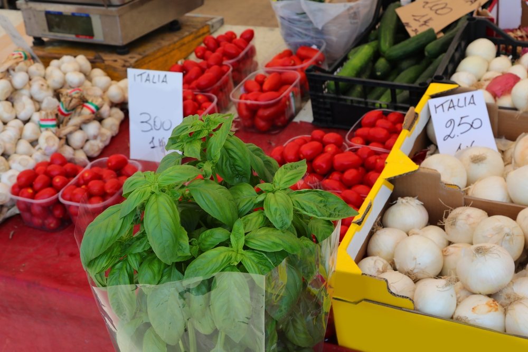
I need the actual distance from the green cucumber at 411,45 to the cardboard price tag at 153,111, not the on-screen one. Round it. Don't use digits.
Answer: sixty-three centimetres
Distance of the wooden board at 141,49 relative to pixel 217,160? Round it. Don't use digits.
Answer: one hundred eight centimetres
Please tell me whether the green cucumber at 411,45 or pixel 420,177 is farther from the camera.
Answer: the green cucumber at 411,45
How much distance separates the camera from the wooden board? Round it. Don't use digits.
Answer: two hundred ten centimetres
